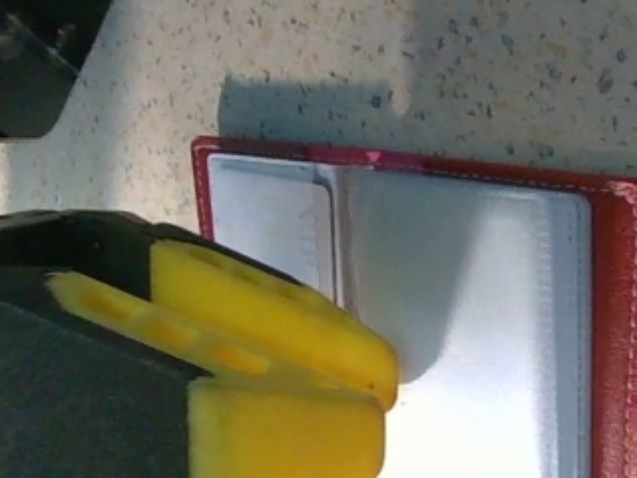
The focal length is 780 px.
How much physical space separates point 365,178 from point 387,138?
1.2 centimetres

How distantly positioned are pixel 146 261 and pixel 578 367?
0.097 metres

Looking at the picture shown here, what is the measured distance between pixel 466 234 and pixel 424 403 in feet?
0.149

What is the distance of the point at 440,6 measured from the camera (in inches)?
6.50

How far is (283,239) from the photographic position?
21.4 cm

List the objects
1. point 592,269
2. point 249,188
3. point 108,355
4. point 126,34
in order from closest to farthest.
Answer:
point 108,355, point 592,269, point 249,188, point 126,34

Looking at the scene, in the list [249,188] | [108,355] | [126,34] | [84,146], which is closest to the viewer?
[108,355]

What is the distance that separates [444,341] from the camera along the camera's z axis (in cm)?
17.0

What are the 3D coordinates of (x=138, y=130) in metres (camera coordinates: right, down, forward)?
(-0.065, -0.040, 0.294)

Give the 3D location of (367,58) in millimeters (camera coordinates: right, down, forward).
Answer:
(12, -43, 187)

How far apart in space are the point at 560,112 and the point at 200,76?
0.448ft

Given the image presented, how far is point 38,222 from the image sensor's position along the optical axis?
173 millimetres

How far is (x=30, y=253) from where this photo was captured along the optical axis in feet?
0.556

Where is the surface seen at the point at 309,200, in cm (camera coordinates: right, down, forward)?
(-0.2, -1.0, 20.1)

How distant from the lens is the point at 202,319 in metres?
0.179

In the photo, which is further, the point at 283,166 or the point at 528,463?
the point at 283,166

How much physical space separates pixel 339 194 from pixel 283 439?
81 millimetres

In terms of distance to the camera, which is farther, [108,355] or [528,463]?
[528,463]

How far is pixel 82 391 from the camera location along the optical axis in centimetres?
11.9

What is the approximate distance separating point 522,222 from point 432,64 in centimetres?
4.5

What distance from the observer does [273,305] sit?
17.6 centimetres

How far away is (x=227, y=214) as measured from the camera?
0.235 m

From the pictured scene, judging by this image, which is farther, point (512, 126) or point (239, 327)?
point (239, 327)
